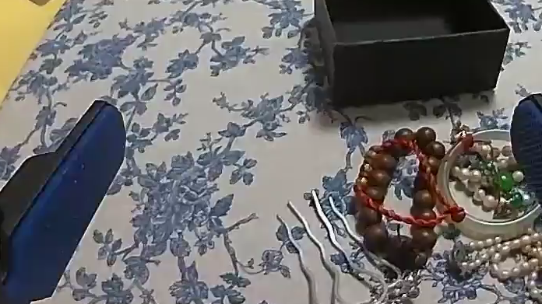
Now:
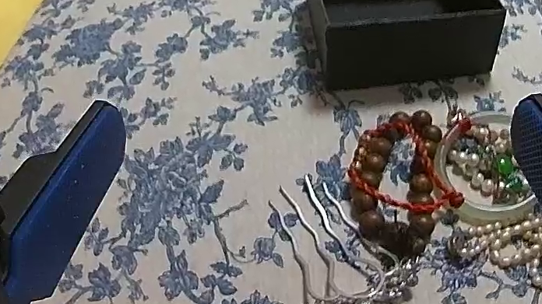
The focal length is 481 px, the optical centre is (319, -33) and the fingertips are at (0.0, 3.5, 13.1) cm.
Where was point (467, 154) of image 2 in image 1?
[470, 170]
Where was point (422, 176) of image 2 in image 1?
[425, 191]
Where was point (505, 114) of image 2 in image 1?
[507, 128]
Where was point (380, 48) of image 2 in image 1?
[386, 66]
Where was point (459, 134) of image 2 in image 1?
[462, 151]
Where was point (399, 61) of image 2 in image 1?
[404, 78]
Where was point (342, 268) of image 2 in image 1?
[347, 280]
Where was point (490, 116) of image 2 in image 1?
[493, 133]
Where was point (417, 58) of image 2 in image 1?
[422, 76]
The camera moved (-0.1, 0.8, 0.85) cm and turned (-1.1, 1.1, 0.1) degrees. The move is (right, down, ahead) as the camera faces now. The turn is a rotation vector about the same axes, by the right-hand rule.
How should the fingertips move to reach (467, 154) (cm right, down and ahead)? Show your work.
In image 1: (470, 170)
Lens distortion: too large to triangulate
Depth by eye ~ 26.3 cm
Right of the camera ~ 8.9 cm
Down from the camera ~ 11.2 cm
From the fingertips = (right, down, depth) - fingertips = (8.9, 11.2, 26.3) - (0.0, 3.5, 13.1) = (8.9, 7.7, 13.2) cm
Is that point where the fingertips would close? no
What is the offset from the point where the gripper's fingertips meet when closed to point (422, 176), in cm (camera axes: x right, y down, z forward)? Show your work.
In image 1: (425, 191)
Lens distortion: too large to triangulate
Depth by eye ~ 24.7 cm
Right of the camera ~ 5.8 cm
Down from the camera ~ 11.7 cm
From the fingertips = (right, down, depth) - fingertips = (5.8, 11.7, 24.7) - (0.0, 3.5, 13.1) = (5.8, 8.2, 11.6) cm
Is that point where the fingertips would close? no
